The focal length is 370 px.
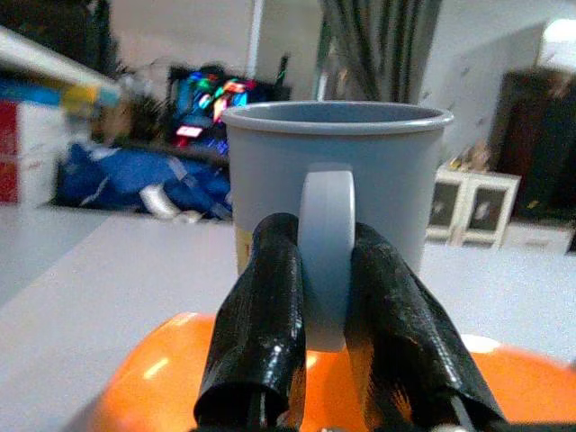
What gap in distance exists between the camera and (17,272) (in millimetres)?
434

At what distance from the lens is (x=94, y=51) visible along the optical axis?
1.020 metres

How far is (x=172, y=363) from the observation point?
241 mm

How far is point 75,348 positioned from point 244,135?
11.80 inches

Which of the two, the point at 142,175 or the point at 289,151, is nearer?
the point at 289,151

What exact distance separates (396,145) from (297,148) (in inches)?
1.09

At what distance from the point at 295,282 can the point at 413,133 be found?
0.198 feet

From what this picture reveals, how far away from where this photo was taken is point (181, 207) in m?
0.852

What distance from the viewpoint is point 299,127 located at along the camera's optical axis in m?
0.095

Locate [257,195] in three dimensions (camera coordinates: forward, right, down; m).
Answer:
(0.117, -0.010, -0.005)

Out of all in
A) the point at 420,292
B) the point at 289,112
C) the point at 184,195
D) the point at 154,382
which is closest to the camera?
the point at 420,292

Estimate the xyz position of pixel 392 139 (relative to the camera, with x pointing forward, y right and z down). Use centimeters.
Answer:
(10.0, 2.8, -2.0)

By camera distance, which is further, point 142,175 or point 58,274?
point 142,175

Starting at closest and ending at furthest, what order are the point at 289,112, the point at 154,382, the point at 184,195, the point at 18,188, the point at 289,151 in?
the point at 289,151 → the point at 289,112 → the point at 154,382 → the point at 18,188 → the point at 184,195

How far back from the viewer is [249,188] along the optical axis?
0.120 m

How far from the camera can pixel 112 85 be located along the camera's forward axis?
99.6 centimetres

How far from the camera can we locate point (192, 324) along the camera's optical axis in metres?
0.259

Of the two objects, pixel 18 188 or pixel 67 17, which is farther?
pixel 67 17

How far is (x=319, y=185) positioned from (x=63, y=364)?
0.310 metres

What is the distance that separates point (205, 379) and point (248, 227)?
71 mm

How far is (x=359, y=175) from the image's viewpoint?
4.00 inches

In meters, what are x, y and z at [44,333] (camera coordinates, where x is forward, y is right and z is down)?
(0.330, -0.221, 0.109)

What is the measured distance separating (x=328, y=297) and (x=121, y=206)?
844mm
